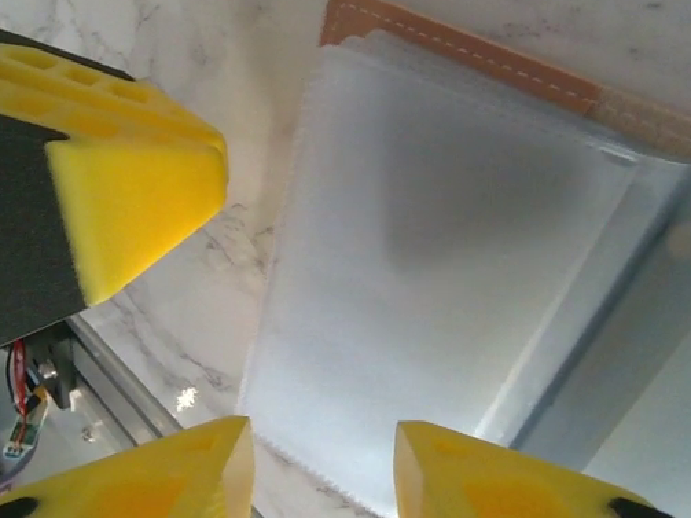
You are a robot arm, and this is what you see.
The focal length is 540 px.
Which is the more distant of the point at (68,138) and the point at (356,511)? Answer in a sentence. Between the point at (68,138) and the point at (356,511), the more distant from the lens is the point at (356,511).
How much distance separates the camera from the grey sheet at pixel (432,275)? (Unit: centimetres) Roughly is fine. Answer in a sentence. The grey sheet at pixel (432,275) has a depth from the camera of 10 cm.
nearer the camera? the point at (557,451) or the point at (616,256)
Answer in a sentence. When the point at (557,451) and the point at (616,256) are compared by distance to the camera, the closer is the point at (616,256).
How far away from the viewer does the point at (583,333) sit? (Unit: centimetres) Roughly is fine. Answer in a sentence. From where the picture was taken, the point at (583,333) is about 9 cm away.
